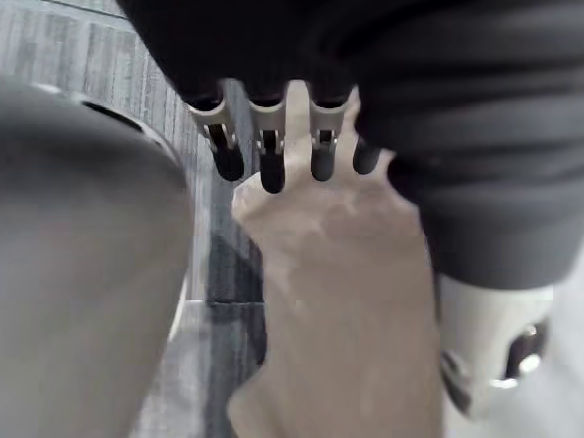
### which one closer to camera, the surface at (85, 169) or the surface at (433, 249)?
the surface at (433, 249)

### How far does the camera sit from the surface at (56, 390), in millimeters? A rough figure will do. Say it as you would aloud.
one hundred thirty-two millimetres

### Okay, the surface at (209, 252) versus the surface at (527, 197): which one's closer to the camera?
the surface at (527, 197)

